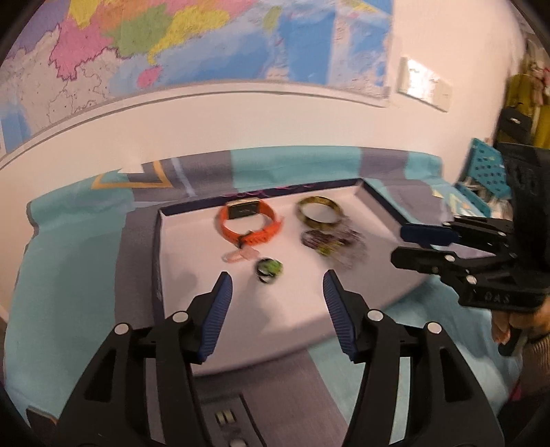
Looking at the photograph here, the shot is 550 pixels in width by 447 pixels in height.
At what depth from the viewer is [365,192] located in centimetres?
30.9

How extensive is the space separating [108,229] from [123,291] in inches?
4.44

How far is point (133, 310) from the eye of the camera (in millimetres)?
153

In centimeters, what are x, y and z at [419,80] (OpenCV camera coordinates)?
(32.4, -32.1, 31.5)

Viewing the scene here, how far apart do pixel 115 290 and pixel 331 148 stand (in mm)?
396

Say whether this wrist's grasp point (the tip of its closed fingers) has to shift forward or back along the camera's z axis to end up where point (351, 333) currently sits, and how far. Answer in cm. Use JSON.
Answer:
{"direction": "back", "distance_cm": 6.1}

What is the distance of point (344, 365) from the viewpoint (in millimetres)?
140

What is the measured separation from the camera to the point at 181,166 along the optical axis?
11.23 inches

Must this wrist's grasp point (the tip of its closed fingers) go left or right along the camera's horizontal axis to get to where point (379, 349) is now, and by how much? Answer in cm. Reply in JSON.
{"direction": "right", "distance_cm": 3.4}

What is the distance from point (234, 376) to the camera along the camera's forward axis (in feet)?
0.421

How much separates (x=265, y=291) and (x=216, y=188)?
0.200m

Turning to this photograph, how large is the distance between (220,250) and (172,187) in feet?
0.512

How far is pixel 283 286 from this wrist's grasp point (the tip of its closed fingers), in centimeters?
7.0

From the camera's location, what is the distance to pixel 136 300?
0.161 meters

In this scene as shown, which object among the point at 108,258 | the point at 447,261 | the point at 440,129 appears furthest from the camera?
the point at 440,129

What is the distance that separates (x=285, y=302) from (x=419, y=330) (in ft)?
0.434

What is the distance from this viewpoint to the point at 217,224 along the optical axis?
0.248m

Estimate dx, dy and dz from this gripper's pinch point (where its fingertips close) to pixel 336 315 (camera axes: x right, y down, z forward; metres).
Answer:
(0.029, 0.010, -0.040)

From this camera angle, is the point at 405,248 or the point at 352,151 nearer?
the point at 405,248

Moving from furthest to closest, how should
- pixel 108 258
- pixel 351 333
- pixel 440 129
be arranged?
1. pixel 440 129
2. pixel 108 258
3. pixel 351 333

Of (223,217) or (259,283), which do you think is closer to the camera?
(259,283)

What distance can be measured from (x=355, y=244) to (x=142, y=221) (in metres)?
0.275

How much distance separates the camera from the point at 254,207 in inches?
10.18

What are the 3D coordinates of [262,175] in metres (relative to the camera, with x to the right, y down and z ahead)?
(-0.023, -0.076, 0.340)

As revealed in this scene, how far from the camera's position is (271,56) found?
23.8 cm

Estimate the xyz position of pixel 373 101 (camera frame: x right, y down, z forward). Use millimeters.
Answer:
(189, -235, 335)

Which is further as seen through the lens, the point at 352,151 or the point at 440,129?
the point at 440,129
